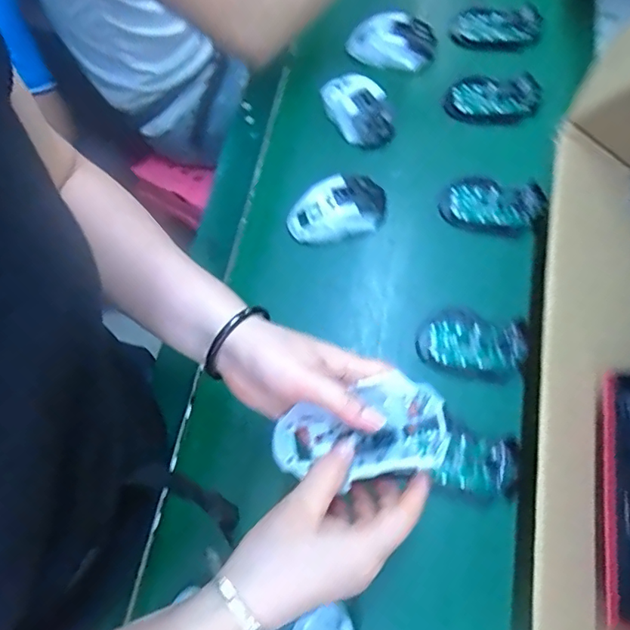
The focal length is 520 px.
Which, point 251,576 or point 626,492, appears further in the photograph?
point 626,492

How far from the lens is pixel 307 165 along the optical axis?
2.203 ft

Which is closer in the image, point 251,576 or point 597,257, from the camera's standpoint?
point 251,576

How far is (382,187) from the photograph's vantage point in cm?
63.0

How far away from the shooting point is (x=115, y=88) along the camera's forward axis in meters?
0.83

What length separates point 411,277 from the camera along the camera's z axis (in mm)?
588

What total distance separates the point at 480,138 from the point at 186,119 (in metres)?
0.53

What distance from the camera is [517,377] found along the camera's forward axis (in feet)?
1.73

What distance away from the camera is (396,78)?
0.70m

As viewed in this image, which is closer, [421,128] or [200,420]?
[200,420]

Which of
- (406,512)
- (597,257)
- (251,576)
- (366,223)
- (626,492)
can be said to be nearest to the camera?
(251,576)

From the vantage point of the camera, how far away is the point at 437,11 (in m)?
0.83

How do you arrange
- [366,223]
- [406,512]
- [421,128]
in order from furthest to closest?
[421,128], [366,223], [406,512]

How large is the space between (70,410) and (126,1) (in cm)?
65.5

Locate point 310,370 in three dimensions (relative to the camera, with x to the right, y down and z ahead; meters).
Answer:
(-0.003, 0.036, 0.336)

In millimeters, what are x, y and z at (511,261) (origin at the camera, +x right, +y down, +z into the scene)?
(218, -59, 571)

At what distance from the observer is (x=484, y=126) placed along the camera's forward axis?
2.168 ft

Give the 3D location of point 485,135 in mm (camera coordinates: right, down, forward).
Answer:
(216, -227, 655)

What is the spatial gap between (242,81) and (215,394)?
0.54 m

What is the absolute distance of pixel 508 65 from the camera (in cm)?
68.1

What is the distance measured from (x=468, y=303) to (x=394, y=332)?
0.09 meters

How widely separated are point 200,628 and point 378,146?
55.4cm

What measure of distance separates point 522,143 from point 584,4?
284mm
